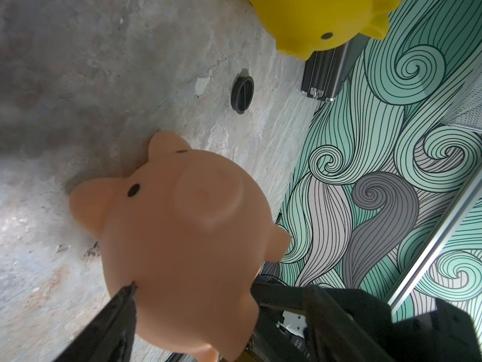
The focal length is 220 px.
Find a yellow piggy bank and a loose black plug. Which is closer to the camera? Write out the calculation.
Yellow piggy bank: at (319, 0), depth ≈ 14.3 cm
Loose black plug: at (242, 96), depth ≈ 24.1 cm
Depths: 14.3 < 24.1
Closer: yellow piggy bank
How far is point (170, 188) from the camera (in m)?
0.113
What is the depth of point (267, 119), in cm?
34.5
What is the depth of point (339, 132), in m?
0.684
